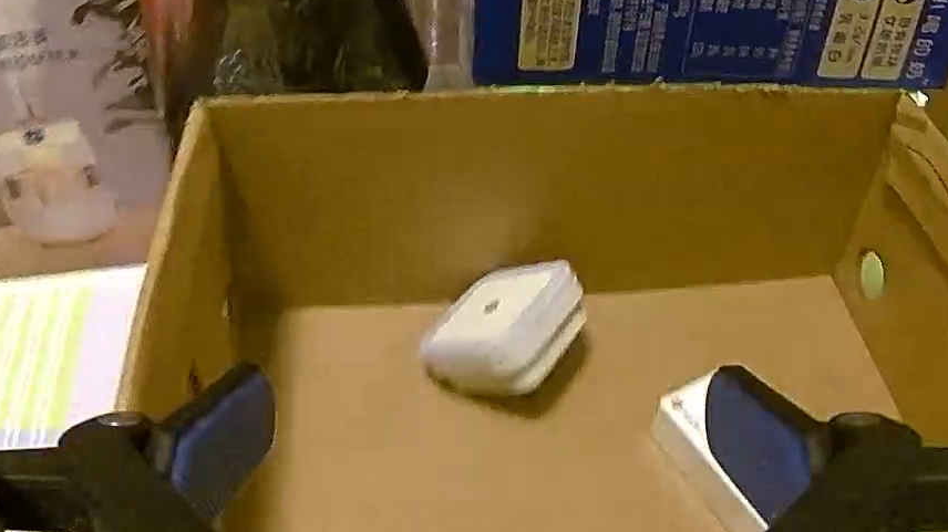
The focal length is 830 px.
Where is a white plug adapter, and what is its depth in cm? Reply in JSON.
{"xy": [504, 326], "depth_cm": 35.2}
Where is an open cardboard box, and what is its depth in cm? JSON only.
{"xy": [543, 160], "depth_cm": 36.7}
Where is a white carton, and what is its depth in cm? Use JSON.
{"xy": [33, 94], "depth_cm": 34.5}
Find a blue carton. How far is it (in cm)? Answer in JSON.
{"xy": [731, 6], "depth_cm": 39.0}
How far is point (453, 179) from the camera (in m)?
0.37
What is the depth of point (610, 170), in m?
0.38
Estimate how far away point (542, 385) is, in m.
0.39
